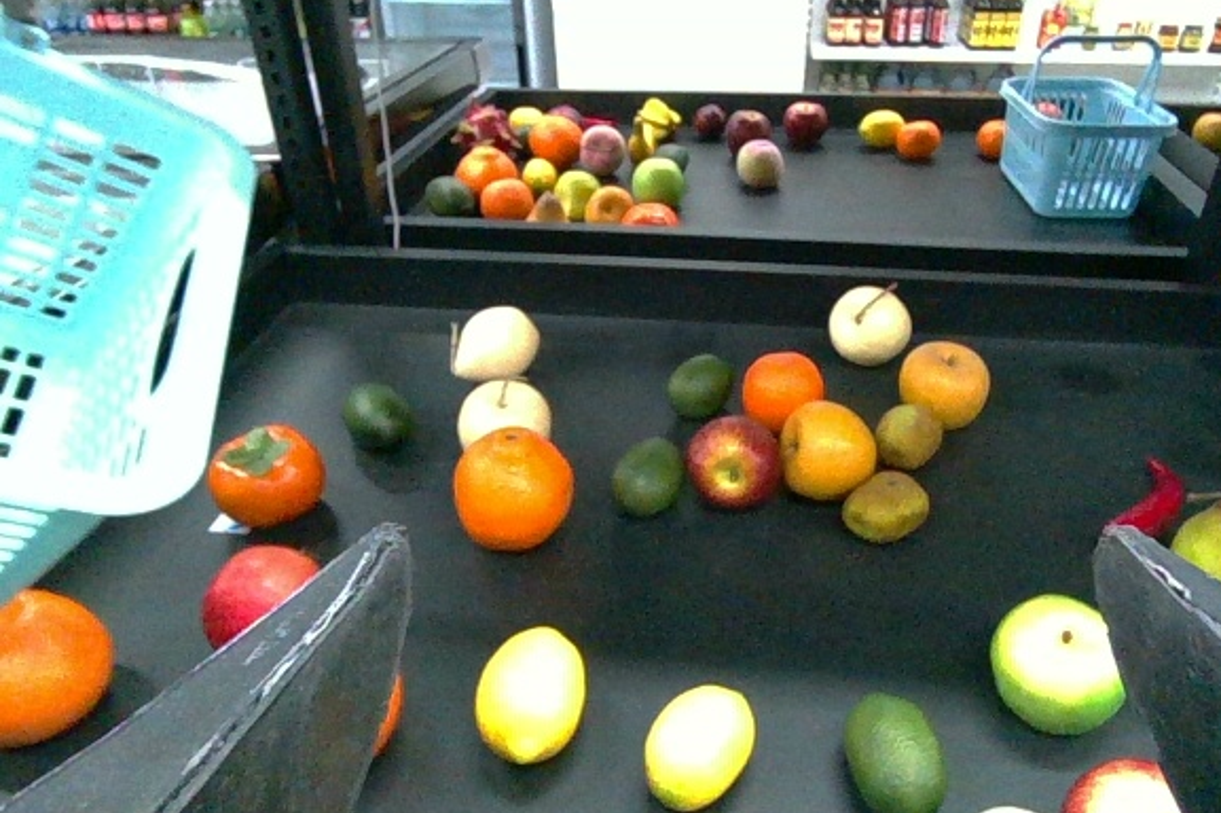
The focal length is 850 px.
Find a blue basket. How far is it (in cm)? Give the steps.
Pixel: (1080, 161)
Edge pixels: (1008, 127), (1175, 127)
Size in the image = 1175 - 1008 = 167 px
Physical size ≈ 24.3 cm
Distance = focal length · physical size / size in the image = 850 · 24.3 / 167 = 123.7 cm
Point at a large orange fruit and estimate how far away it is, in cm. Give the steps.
Pixel: (511, 479)
Edge pixels: (513, 428), (513, 549)
Size in the image = 549 - 428 = 121 px
Physical size ≈ 9.5 cm
Distance = focal length · physical size / size in the image = 850 · 9.5 / 121 = 66.7 cm
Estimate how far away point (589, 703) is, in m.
0.569
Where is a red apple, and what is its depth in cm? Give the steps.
Pixel: (731, 452)
Edge pixels: (686, 461), (779, 461)
Size in the image = 779 - 686 = 93 px
Physical size ≈ 7.9 cm
Distance = focal length · physical size / size in the image = 850 · 7.9 / 93 = 72.2 cm
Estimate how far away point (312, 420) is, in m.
0.849
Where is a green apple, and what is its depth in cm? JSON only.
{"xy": [1054, 670], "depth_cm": 52.7}
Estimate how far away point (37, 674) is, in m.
0.516
